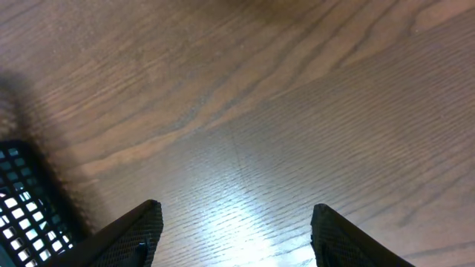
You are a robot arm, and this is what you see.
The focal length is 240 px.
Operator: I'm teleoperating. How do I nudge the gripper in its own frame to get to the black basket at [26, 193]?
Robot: 21.8 cm to the left / 8.9 cm down / 12.5 cm forward
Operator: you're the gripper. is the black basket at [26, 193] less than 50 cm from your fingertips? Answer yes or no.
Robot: Yes
